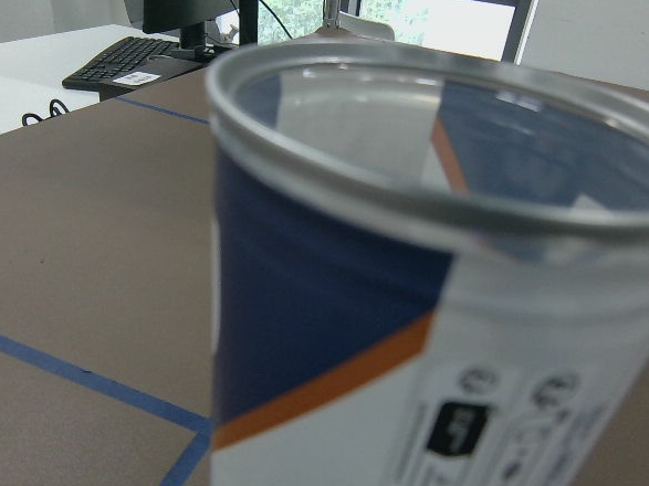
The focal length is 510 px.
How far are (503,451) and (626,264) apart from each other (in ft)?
0.233

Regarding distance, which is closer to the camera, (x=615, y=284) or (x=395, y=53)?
(x=615, y=284)

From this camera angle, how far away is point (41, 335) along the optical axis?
31.6 centimetres

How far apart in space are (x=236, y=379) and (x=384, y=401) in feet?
0.107

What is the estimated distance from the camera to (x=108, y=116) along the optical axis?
636mm

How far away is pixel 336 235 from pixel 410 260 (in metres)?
0.015

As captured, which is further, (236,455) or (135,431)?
(135,431)

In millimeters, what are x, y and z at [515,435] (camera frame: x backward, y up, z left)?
(-166, -63, -62)

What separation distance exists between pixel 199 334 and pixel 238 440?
0.226 metres

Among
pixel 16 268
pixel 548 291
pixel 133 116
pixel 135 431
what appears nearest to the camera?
pixel 548 291

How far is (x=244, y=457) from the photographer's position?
12.9 centimetres

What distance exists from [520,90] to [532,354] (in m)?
0.116

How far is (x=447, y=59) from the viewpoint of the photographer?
209mm

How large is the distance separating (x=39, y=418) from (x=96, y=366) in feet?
0.138

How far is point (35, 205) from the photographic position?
1.449ft

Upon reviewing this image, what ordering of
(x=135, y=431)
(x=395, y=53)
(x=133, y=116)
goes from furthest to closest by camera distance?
(x=133, y=116)
(x=135, y=431)
(x=395, y=53)

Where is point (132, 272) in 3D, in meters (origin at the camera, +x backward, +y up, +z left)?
(-0.380, -0.022, 0.142)

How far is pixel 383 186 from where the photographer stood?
0.100m

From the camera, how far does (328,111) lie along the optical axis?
0.552 ft

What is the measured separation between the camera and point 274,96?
159mm

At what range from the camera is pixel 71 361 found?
0.988 feet

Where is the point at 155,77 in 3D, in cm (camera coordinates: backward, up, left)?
(-91.6, 29.4, 30.0)

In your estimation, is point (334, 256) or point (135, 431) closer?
point (334, 256)
